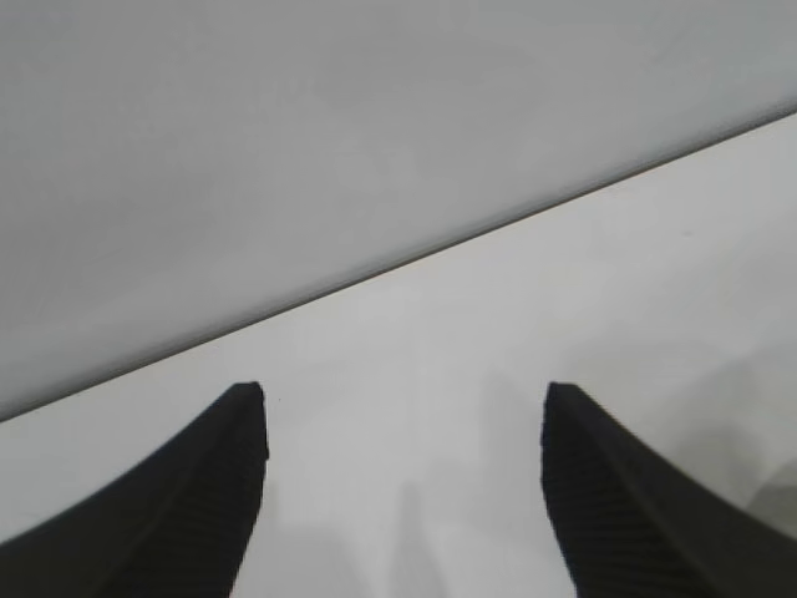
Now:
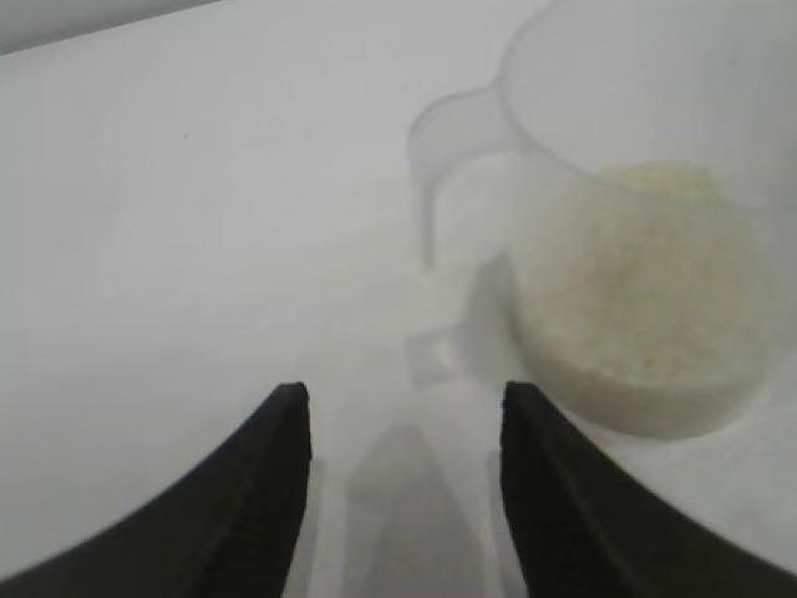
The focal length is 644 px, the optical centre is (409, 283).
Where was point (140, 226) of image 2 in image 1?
out of view
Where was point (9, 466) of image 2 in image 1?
out of view
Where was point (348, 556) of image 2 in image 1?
out of view
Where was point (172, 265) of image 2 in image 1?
out of view
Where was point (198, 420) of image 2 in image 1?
out of view
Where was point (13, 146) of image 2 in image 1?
out of view
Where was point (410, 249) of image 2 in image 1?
out of view
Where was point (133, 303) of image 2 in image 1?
out of view
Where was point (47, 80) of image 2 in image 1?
out of view
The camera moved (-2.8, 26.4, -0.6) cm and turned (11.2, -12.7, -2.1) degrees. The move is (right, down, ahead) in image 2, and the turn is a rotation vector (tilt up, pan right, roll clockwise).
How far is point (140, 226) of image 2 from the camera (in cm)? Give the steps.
Match in image 1: out of view, so can't triangulate
Depth by eye ≈ 22.4 cm
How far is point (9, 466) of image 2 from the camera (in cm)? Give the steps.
Match in image 1: out of view, so can't triangulate
Depth by eye ≈ 16.9 cm
